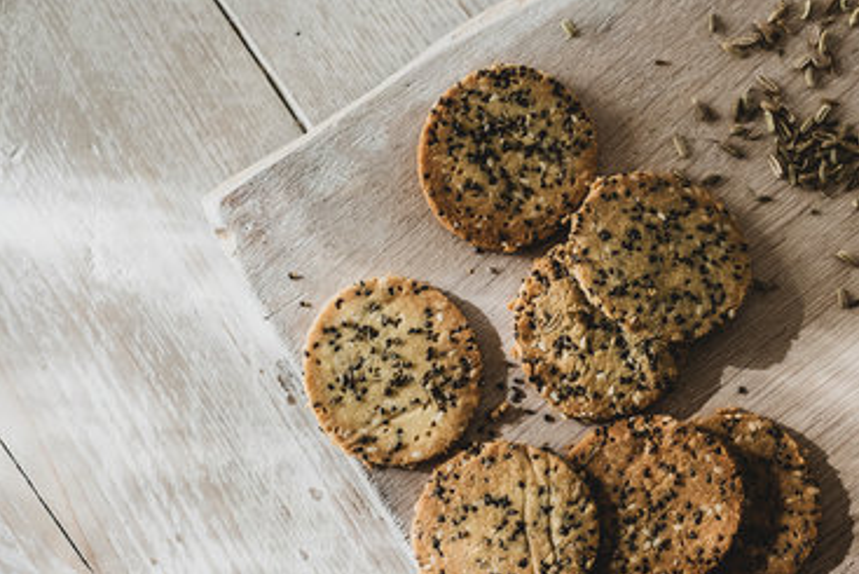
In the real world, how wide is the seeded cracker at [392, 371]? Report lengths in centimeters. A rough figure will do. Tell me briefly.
The seeded cracker at [392, 371] is roughly 5 centimeters across.
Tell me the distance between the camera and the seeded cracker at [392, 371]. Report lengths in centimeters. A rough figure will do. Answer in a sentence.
The seeded cracker at [392, 371] appears at a camera distance of 34 centimeters.
